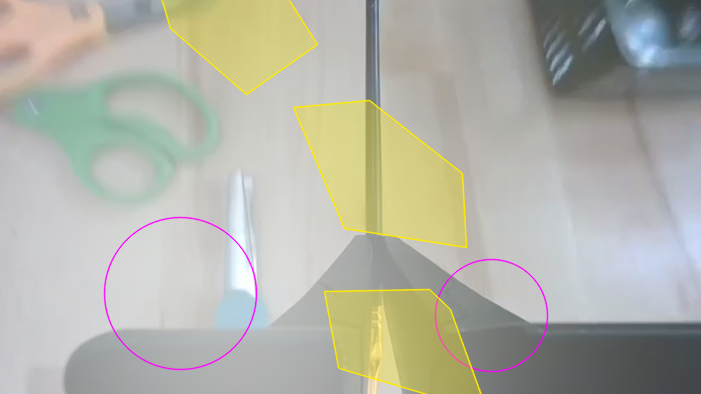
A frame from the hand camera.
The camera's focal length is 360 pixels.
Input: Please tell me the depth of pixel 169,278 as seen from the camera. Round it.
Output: It's about 14 centimeters away.
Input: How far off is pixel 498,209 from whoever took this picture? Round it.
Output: I'd estimate 16 centimeters.
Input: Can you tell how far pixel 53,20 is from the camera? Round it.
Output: 15 centimeters or so.
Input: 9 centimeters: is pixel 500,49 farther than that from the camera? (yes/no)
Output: yes
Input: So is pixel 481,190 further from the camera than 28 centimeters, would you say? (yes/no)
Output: no
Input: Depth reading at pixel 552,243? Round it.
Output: Roughly 16 centimeters.
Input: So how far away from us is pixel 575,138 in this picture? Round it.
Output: Looks like 17 centimeters.
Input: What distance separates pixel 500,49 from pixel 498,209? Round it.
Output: Close to 8 centimeters.
